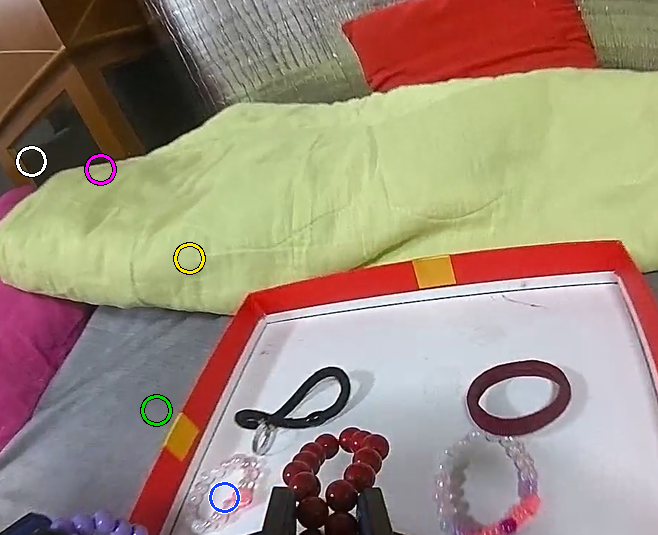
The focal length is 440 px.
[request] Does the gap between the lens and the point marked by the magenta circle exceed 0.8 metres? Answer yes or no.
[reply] no
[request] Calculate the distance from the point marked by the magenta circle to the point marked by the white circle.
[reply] 0.607 metres
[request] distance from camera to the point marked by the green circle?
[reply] 0.308 metres
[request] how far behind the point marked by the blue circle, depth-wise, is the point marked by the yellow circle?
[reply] 0.137 metres
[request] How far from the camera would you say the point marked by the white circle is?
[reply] 0.904 metres
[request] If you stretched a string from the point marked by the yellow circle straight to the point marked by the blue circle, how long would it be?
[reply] 0.198 metres
